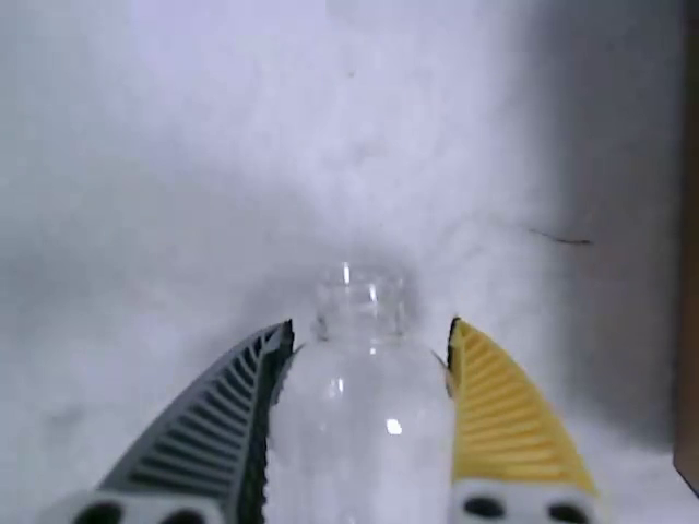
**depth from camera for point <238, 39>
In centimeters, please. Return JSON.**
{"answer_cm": 11.7}

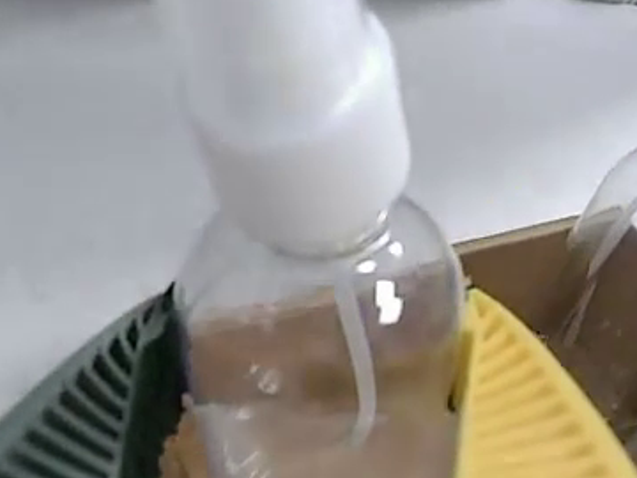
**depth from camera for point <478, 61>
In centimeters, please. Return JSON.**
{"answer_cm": 44.4}

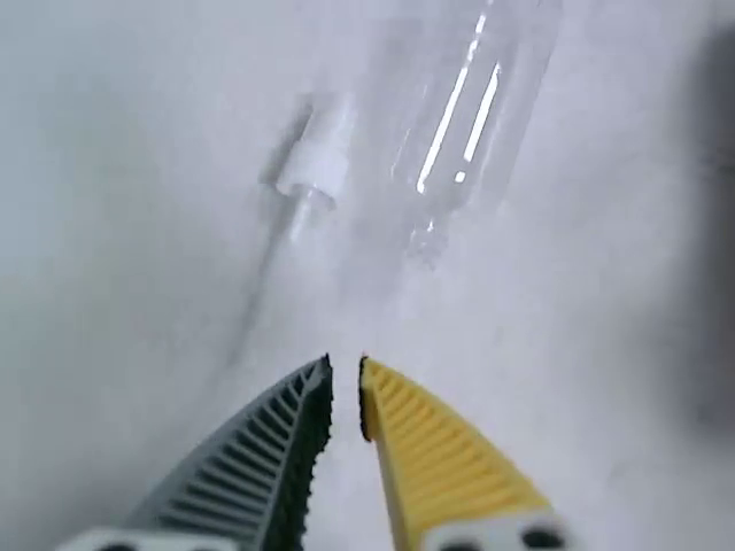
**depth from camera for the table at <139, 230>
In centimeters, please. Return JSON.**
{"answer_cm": 20.1}

